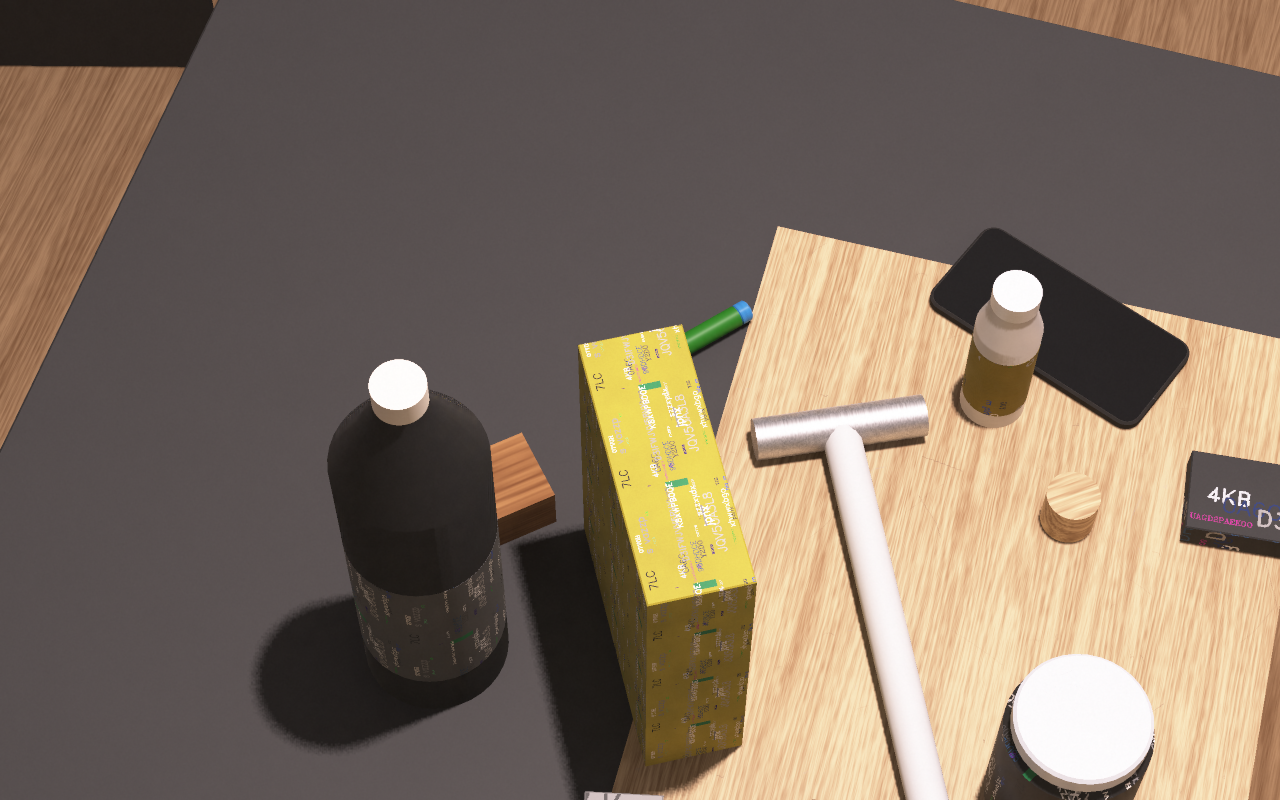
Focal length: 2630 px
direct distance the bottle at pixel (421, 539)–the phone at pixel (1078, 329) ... 0.5 m
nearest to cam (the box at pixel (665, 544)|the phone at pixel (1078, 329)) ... The box
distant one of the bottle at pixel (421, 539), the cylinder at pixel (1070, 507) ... The cylinder
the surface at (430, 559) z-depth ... 1.4 m
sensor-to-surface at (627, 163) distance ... 1.8 m
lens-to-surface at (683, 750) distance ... 1.6 m
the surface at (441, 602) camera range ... 1.5 m
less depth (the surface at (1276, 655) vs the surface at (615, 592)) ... The surface at (615, 592)
